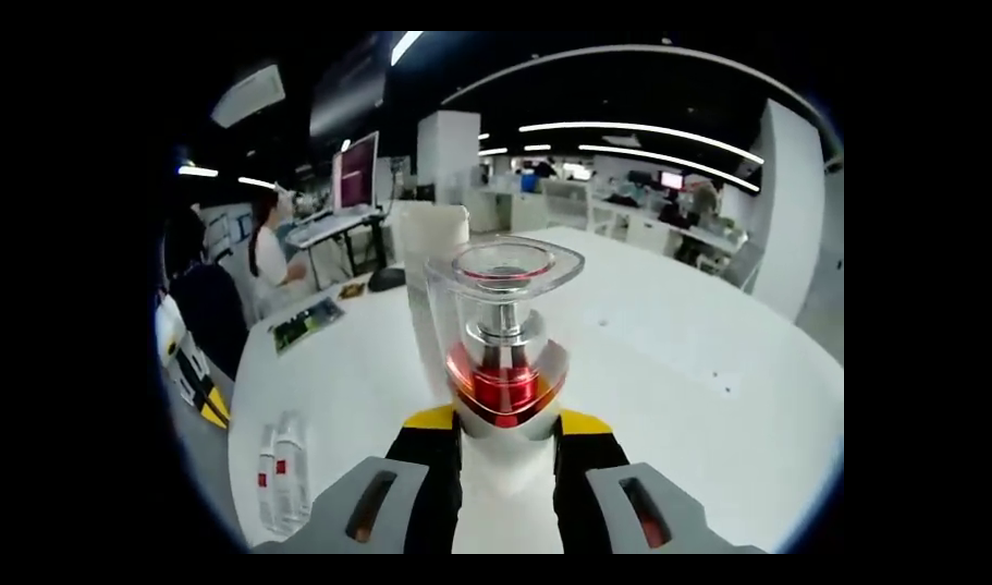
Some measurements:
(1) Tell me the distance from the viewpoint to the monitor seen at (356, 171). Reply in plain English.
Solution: By my estimate, the monitor seen at (356, 171) is 51.1 centimetres from the camera.
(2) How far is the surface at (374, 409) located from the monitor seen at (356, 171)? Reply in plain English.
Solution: Measured point to point, the surface at (374, 409) and the monitor seen at (356, 171) are 69.6 centimetres apart.
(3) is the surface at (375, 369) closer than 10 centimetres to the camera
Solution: no
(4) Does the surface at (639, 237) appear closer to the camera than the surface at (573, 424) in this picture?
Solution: no
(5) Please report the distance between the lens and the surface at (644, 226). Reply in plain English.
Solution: Along the camera's viewing axis, the surface at (644, 226) is 172.9 centimetres out.
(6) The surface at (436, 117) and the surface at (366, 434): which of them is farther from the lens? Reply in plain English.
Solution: Comparing how far the surface at (436, 117) and the surface at (366, 434) are from the camera, the farther is the surface at (436, 117).
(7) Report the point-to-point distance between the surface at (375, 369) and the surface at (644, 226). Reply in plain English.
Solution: In the real scene, the surface at (375, 369) and the surface at (644, 226) are separated by 215.6 centimetres, point to point.
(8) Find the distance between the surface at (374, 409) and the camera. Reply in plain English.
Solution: The scene depth at the surface at (374, 409) is 19.6 centimetres.
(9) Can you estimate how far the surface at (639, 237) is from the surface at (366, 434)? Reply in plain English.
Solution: The estimated distance from the surface at (639, 237) to the surface at (366, 434) is 219.9 centimetres.
